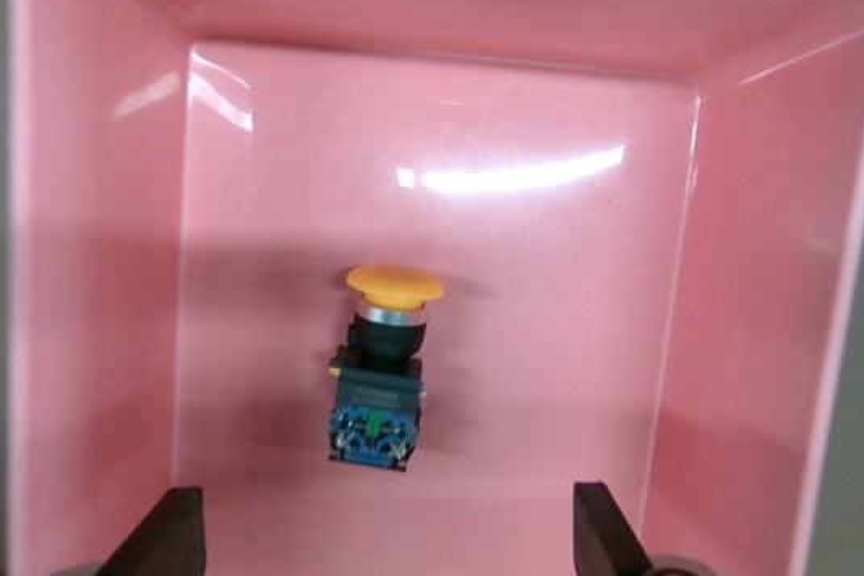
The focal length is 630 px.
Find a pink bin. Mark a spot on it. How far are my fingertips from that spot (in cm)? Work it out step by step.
Where the fingertips would meet: pixel (388, 495), depth: about 16.4 cm
Pink bin: pixel (618, 141), depth: about 26.7 cm
Ahead = object depth - fingertip depth = 26.7 - 16.4 = 10.3 cm
Right of the fingertips: about 9.1 cm
Down from the fingertips: about -11.3 cm
Distance = sqrt(ahead^2 + right^2 + down^2) = sqrt(10.3^2 + 9.1^2 + (-11.3)^2) = 17.8 cm
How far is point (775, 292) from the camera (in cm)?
20.7
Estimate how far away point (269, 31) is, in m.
0.249
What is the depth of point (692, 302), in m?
0.260
